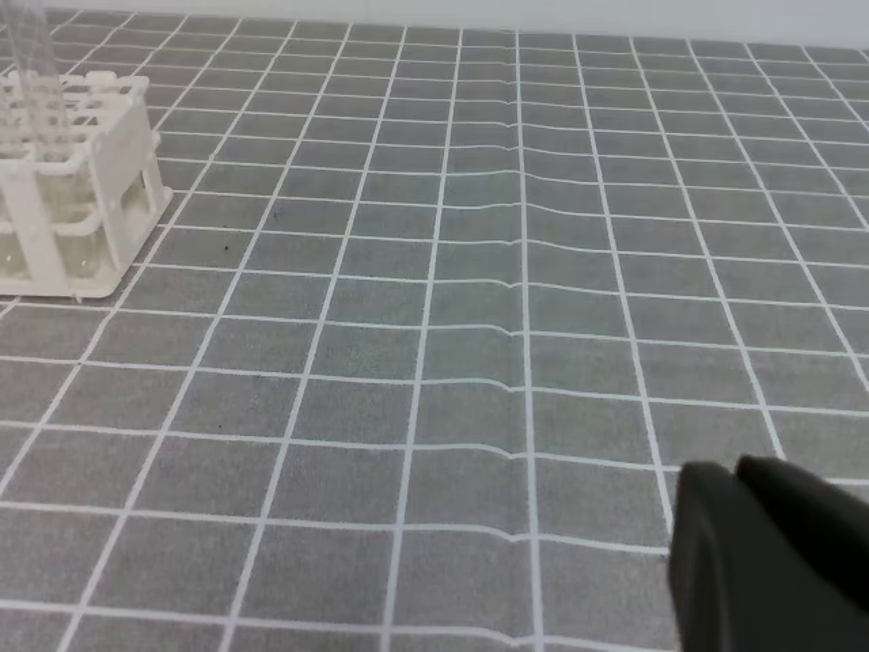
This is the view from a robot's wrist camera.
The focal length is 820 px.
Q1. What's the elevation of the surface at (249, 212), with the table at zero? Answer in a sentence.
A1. Measured up from the table, the surface at (249, 212) is at 0mm.

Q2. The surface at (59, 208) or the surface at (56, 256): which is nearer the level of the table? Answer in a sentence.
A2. Of the surface at (59, 208) and the surface at (56, 256), the surface at (56, 256) is lower.

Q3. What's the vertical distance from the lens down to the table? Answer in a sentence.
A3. The camera is 221mm above the table.

